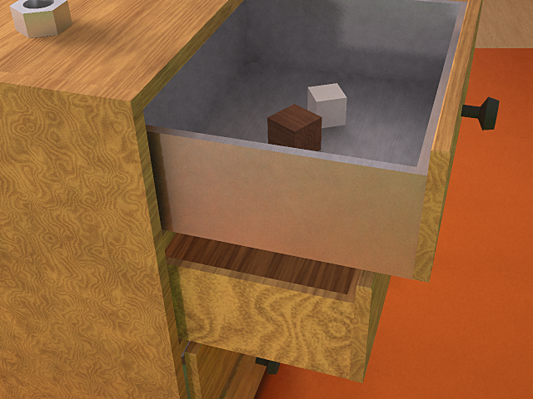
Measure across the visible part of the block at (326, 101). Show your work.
Real size: about 4.1 cm
Edge pixels: (324, 84), (330, 126)
Apparent size = sqrt((330 - 324)^2 + (126 - 84)^2) = 42 px
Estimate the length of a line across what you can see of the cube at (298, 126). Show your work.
Real size: about 4.8 cm
Edge pixels: (267, 121), (321, 130)
Apparent size = sqrt((321 - 267)^2 + (130 - 121)^2) = 55 px
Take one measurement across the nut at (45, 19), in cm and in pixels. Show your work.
Real size: about 4.4 cm
Edge pixels: (12, 19), (71, 19)
Apparent size = 71 - 12 = 59 px
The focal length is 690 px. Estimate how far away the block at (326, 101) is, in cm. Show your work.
Distance from the camera = focal length * real size / apparent size = 690 * 4.1 / 42 = 67.4 cm
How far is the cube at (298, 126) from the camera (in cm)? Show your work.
Distance from the camera = focal length * real size / apparent size = 690 * 4.8 / 55 = 60.2 cm
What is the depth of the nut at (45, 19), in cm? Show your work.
Distance from the camera = focal length * real size / apparent size = 690 * 4.4 / 59 = 51.5 cm
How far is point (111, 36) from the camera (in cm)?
53.4
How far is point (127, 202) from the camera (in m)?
0.508
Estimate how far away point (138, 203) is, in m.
0.505
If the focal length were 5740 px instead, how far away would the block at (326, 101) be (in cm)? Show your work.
Distance from the camera = focal length * real size / apparent size = 5740 * 4.1 / 42 = 560.3 cm
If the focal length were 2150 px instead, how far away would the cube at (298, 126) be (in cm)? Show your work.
Distance from the camera = focal length * real size / apparent size = 2150 * 4.8 / 55 = 187.6 cm
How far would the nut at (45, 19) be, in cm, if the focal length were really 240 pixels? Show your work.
Distance from the camera = focal length * real size / apparent size = 240 * 4.4 / 59 = 17.9 cm
